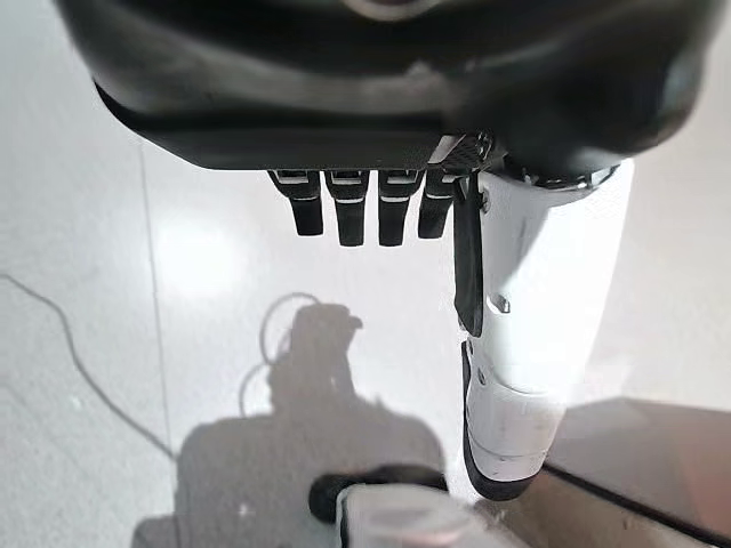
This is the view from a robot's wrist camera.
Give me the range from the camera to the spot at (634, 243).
67.6 centimetres

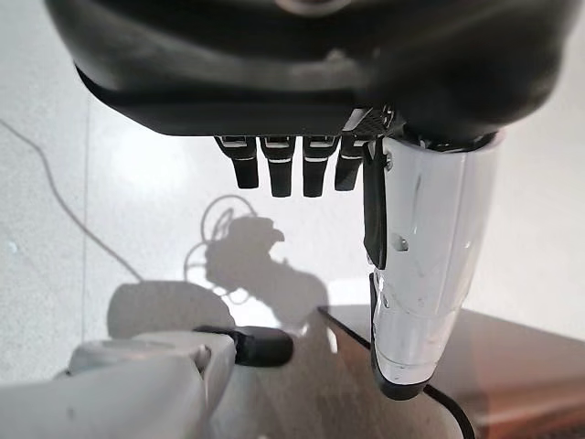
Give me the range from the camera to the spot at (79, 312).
47.9 centimetres

